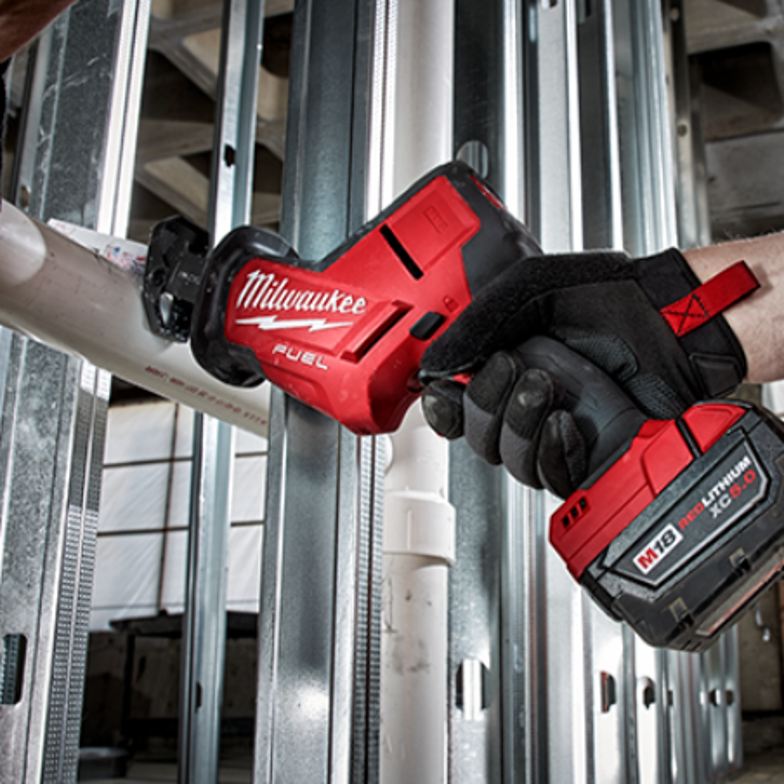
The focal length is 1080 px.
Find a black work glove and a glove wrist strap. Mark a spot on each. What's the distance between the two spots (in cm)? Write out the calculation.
Black work glove: pixel (595, 326), depth ≈ 48.8 cm
Glove wrist strap: pixel (701, 316), depth ≈ 48.7 cm
Offset in the image plane ≈ 4.8 cm
Depth offset = 48.8 - 48.7 = 0.1 cm
Distance = √(offset in the image plane² + depth offset²) = √(4.8² + 0.1²) = 4.8 cm
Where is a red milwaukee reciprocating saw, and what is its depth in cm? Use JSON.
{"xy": [366, 361], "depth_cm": 52.2}
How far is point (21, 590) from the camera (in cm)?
61.3
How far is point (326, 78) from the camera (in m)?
0.654
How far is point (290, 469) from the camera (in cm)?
58.6
